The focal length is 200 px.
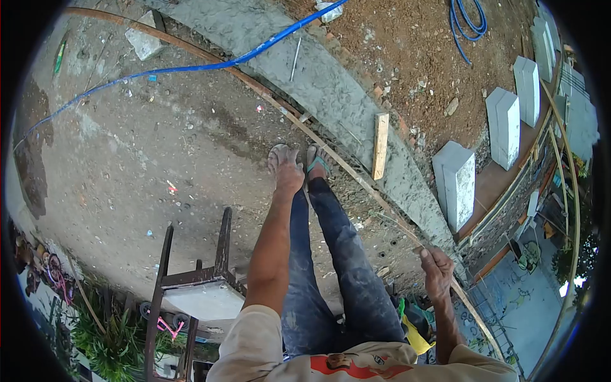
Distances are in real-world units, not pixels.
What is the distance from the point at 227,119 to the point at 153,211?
0.742 m

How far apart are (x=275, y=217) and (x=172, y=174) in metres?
0.726

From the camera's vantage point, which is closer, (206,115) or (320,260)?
(206,115)

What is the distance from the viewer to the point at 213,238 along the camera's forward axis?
1122 mm

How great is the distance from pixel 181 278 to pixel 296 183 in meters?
0.705

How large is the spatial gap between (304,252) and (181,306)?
0.794 m

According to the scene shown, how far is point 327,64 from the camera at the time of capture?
1.166 ft

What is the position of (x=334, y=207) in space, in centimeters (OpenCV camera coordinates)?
(10.4, 6.7, 73.2)

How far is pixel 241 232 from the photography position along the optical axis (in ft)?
3.644

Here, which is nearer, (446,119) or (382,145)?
(382,145)

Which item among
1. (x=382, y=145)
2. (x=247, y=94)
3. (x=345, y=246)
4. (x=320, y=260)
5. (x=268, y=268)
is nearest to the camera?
(x=268, y=268)

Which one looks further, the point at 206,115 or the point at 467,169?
the point at 467,169

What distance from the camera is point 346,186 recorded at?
3.385 ft

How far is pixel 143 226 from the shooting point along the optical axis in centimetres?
94.7

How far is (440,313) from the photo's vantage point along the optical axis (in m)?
0.282

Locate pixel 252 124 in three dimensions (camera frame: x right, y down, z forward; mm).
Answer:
(-224, -273, 767)

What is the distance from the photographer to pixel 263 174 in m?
0.904

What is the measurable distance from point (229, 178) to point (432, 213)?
94.8 cm

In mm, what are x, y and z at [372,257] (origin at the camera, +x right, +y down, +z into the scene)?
(546, 558, 1504)

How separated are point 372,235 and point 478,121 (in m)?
1.119

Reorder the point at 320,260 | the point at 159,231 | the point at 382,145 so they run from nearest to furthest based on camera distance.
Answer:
1. the point at 382,145
2. the point at 159,231
3. the point at 320,260

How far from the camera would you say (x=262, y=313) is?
0.244 metres

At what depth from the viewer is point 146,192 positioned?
2.714 ft
